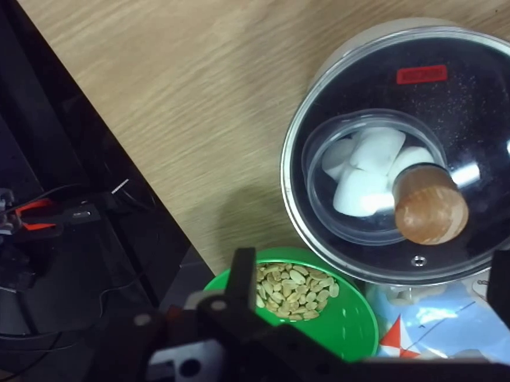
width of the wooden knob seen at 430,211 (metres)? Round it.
About 0.03 m
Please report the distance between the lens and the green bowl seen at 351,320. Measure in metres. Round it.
About 0.37 m
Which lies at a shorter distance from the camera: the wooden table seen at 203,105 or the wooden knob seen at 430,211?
The wooden knob
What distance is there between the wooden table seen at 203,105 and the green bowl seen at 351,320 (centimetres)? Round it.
About 22 cm
